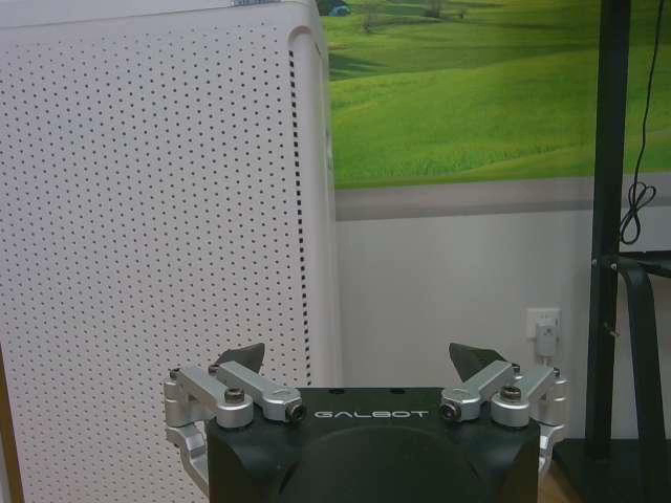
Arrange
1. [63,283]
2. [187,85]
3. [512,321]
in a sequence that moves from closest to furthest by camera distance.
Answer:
[187,85] → [63,283] → [512,321]

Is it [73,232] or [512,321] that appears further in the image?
[512,321]

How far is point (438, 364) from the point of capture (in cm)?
116.7

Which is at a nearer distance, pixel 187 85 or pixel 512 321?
pixel 187 85

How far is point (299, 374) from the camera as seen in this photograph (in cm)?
64.4

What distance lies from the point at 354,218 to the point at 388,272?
0.578 feet

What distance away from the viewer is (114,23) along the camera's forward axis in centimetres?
59.8

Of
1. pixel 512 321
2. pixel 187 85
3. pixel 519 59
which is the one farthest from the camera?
pixel 512 321

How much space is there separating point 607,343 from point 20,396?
1204 mm

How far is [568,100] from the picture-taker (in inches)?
40.55

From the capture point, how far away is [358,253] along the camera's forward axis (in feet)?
3.752

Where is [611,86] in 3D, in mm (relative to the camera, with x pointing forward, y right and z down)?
(891, 595, -373)

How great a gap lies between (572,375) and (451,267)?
449 millimetres

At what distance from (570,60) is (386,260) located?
67.7cm

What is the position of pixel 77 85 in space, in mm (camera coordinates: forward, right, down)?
(616, -391, -260)

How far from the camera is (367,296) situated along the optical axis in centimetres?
116.0

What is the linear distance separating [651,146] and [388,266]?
721mm

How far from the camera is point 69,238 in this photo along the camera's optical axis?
0.650 meters

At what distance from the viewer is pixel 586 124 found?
3.391 feet

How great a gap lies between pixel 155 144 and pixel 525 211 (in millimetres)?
896

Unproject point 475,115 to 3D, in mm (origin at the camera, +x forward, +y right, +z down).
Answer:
(1059, 354, -366)

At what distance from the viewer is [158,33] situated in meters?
0.593

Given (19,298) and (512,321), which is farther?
(512,321)
